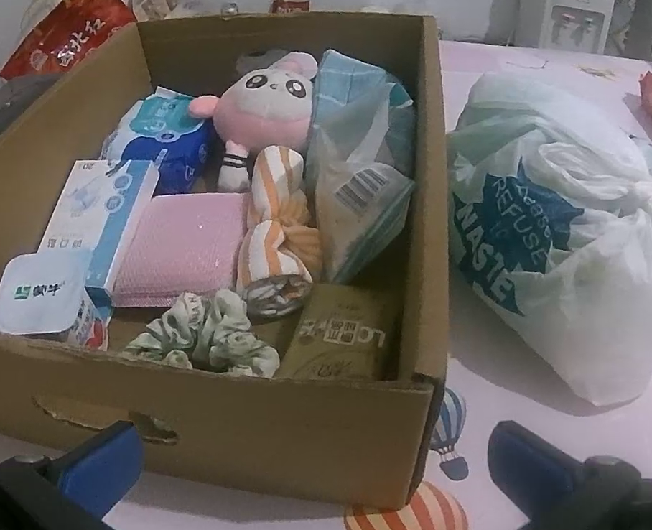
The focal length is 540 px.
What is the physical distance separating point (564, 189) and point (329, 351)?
164 millimetres

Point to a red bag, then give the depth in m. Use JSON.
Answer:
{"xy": [67, 38], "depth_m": 1.293}

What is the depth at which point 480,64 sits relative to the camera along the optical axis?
646 mm

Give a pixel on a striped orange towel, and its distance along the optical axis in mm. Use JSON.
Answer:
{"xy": [278, 243], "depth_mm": 333}

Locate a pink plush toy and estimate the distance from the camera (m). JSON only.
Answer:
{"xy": [264, 106], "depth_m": 0.424}

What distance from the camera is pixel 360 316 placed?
303mm

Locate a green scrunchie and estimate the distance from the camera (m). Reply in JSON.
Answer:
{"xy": [210, 332], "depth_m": 0.288}

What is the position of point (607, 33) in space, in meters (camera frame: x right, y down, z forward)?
(0.990, -0.829, 1.593)

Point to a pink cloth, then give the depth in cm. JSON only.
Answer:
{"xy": [182, 250], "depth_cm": 34.3}

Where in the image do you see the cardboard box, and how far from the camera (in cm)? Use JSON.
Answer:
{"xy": [239, 429], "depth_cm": 20.4}

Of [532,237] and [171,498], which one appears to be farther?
[532,237]

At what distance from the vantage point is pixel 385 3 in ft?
5.912

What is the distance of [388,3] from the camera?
1.802 meters

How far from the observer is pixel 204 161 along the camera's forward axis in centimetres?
45.5

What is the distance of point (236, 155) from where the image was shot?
43.1 centimetres

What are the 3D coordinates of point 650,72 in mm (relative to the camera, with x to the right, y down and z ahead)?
(392, -239, 538)

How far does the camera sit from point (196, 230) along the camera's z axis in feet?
1.176

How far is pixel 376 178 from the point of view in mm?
316

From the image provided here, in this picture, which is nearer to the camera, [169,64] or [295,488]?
[295,488]

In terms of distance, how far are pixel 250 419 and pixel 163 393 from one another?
34mm

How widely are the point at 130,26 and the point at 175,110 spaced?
11.1 cm

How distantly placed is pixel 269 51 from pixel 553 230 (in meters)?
0.323

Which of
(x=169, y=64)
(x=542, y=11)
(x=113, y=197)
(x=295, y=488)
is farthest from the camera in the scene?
(x=542, y=11)
